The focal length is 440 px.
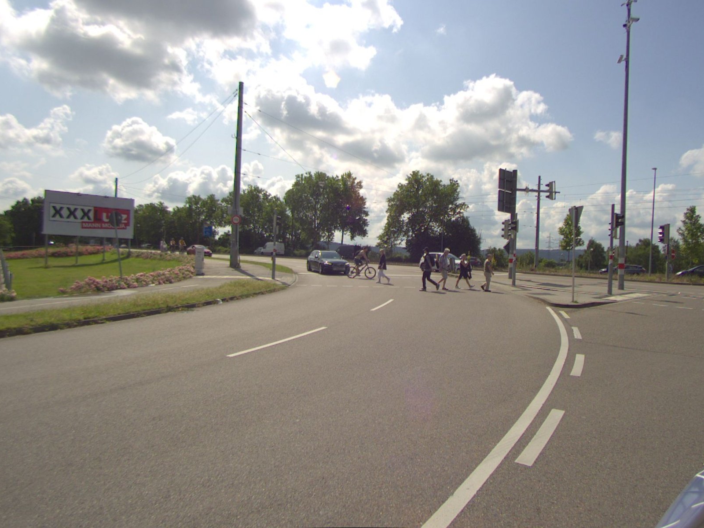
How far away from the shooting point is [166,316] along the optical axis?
10.3 m

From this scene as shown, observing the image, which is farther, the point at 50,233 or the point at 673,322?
the point at 50,233

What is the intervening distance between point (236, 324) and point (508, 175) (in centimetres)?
2076

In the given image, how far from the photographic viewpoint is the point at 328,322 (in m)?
9.58

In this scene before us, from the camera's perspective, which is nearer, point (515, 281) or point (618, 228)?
point (618, 228)

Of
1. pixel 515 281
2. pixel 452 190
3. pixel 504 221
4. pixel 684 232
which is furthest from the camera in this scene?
pixel 452 190

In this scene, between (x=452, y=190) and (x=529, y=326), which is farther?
(x=452, y=190)

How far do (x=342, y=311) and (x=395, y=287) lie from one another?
25.0 feet

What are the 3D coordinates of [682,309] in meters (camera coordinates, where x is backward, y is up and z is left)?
(-12.64, -1.28, -9.68)

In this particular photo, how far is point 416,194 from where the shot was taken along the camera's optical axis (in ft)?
223

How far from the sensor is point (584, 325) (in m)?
9.51

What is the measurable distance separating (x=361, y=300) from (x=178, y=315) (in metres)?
5.67

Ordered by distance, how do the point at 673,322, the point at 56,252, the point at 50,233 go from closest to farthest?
1. the point at 673,322
2. the point at 50,233
3. the point at 56,252

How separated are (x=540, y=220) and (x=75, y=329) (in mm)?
58081

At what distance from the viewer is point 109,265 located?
124ft

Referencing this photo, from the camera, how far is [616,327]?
30.5 ft

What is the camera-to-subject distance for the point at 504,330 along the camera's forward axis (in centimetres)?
878

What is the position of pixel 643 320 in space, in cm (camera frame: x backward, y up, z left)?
(-1032, -131, -697)

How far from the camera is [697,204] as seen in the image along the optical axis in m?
47.4

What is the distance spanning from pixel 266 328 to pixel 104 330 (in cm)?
303

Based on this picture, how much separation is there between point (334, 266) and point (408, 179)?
46.0 meters

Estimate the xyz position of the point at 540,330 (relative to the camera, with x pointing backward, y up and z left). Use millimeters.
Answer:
(-8836, -1299, -3827)

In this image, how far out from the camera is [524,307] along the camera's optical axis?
1243 centimetres
